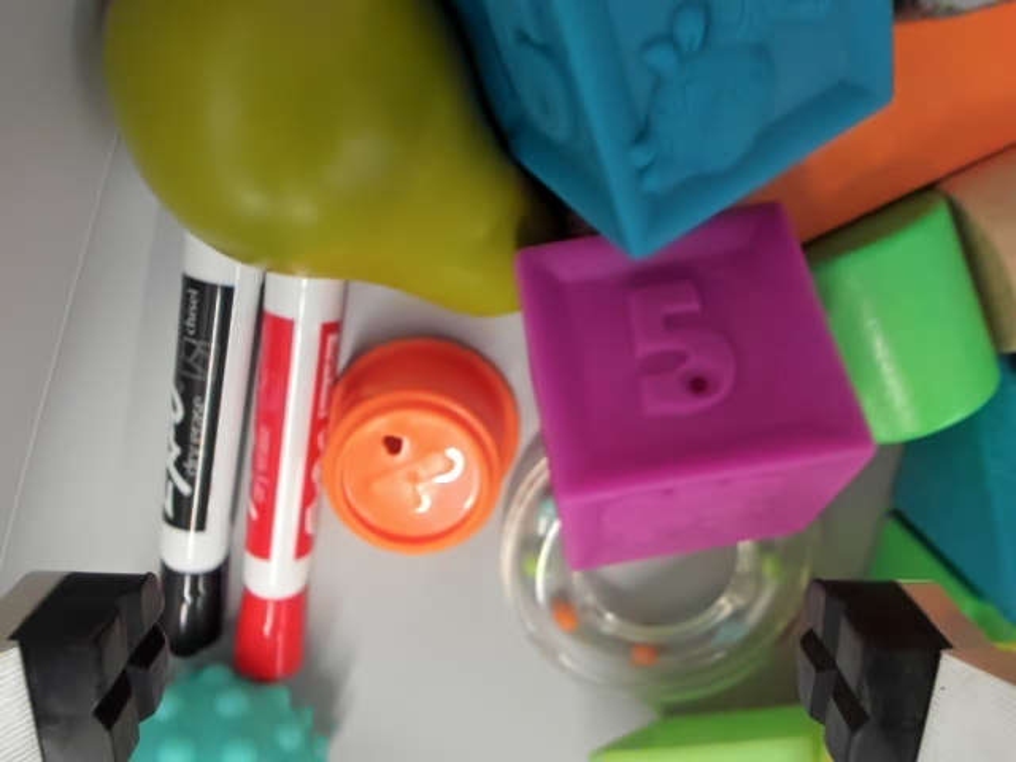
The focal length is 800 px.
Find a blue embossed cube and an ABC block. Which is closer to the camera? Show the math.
Blue embossed cube: pixel (654, 110), depth ≈ 11.8 cm
ABC block: pixel (700, 411), depth ≈ 14.1 cm
Compare the depths: 11.8 < 14.1
Closer to the camera: blue embossed cube
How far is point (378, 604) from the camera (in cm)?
22.3
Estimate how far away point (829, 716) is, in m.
0.115
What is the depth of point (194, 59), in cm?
12.1
